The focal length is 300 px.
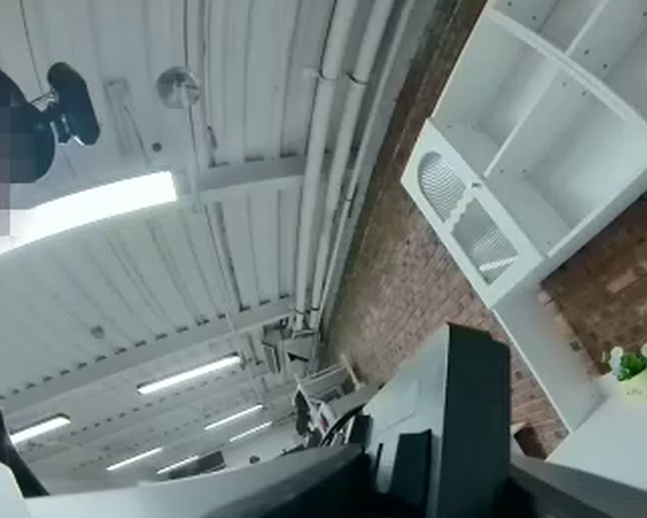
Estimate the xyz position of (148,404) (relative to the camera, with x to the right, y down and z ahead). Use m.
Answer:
(-2.737, 2.024, 4.277)

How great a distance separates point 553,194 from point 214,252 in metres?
2.61

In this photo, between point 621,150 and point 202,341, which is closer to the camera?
point 621,150

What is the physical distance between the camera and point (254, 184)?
2.09 metres

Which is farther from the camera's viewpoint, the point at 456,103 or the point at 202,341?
the point at 202,341

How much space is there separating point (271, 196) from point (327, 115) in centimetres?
108.8

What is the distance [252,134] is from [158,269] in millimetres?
1456

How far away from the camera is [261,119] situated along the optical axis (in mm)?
1969

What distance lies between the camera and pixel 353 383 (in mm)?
3587

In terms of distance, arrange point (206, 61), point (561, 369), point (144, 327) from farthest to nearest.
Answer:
point (144, 327) → point (206, 61) → point (561, 369)

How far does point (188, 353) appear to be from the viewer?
12.365 feet

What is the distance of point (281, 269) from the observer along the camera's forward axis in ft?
11.29

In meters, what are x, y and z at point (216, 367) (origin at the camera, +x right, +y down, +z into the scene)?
(-1.361, 1.287, 3.729)

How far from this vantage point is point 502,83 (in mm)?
899

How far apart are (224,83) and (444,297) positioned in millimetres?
1751

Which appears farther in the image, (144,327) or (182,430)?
(182,430)

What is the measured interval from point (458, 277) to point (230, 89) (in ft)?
5.46

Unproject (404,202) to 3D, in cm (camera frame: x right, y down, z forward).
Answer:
(47.8, -35.5, 183.0)

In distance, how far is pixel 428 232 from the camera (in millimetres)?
1664

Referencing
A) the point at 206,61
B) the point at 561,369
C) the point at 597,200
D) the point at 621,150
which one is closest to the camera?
the point at 621,150

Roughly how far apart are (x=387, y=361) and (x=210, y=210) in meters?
1.94

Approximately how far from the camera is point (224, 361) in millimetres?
3739

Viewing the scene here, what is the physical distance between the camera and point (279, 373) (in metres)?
4.68
